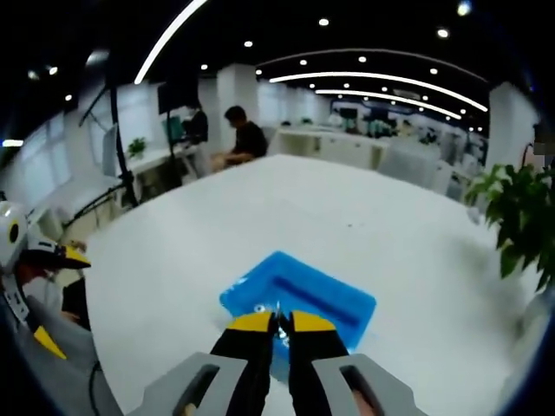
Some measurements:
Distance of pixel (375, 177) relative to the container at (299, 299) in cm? Looks like 75 centimetres.
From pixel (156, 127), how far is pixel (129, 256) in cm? The distance is about 395 centimetres.
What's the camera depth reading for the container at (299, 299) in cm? Around 27 centimetres.
